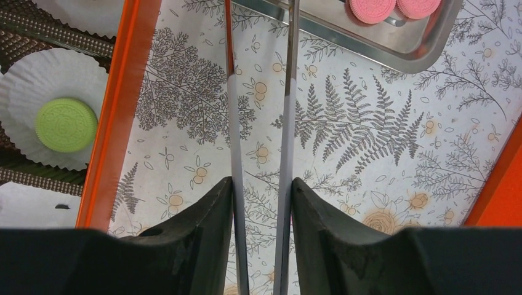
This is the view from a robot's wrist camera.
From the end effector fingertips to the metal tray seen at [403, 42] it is 21.3cm.
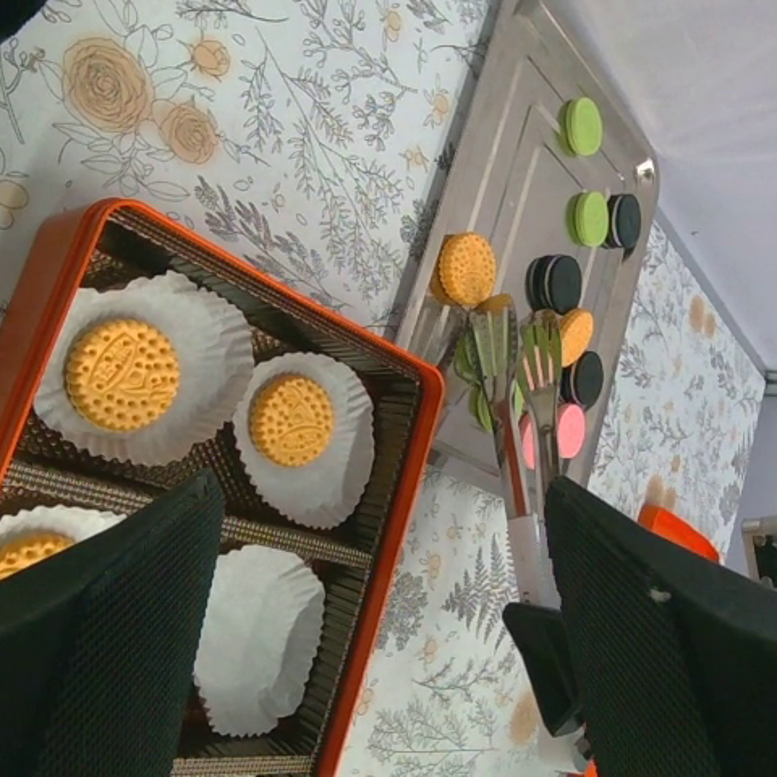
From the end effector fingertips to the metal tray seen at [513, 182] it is 40.6cm.
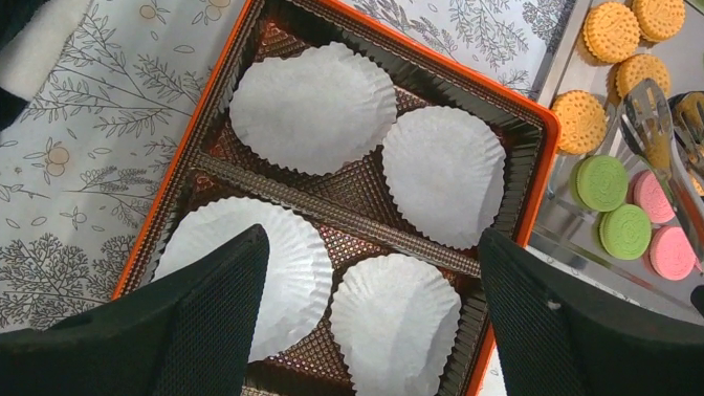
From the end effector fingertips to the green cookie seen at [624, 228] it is 28.3cm.
